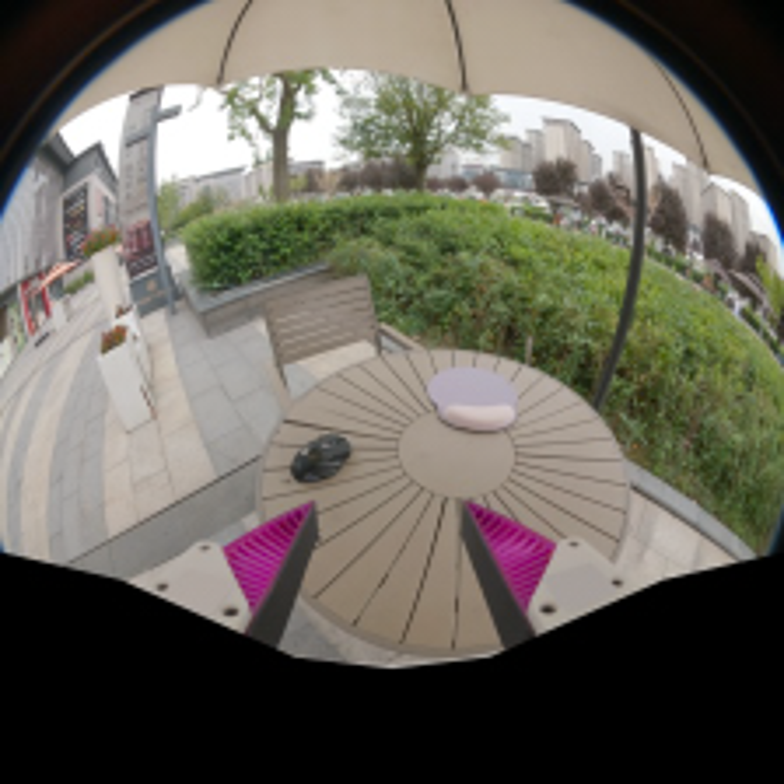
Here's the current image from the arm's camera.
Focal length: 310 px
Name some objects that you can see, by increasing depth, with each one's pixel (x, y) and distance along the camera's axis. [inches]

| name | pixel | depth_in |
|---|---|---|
| purple mouse pad | [456, 386] | 30.9 |
| wooden chair | [337, 313] | 50.4 |
| green hedge | [250, 243] | 112.3 |

